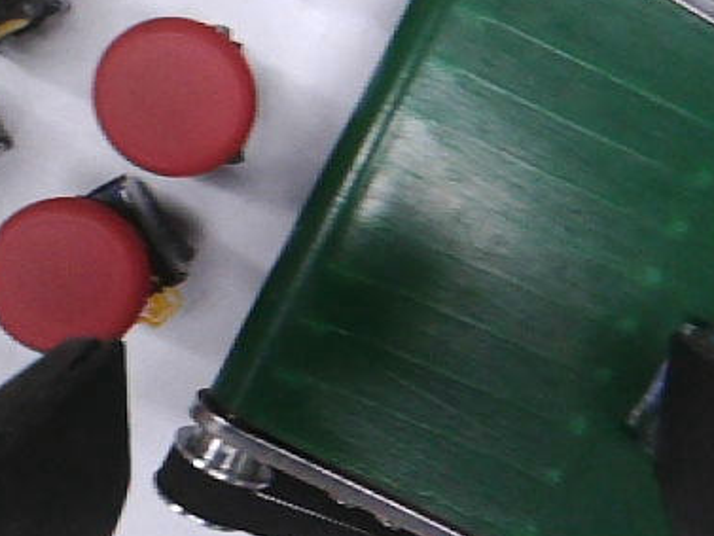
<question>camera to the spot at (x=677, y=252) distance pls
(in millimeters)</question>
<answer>245 millimeters</answer>
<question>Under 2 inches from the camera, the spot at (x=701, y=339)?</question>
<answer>no</answer>
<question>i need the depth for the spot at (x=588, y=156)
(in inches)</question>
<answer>9.4 inches</answer>
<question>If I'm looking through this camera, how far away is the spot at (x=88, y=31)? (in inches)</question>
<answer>11.5 inches</answer>
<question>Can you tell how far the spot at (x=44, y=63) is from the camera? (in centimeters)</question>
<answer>29.2 centimeters</answer>
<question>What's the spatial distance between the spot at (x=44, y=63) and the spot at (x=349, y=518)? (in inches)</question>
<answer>6.5 inches</answer>
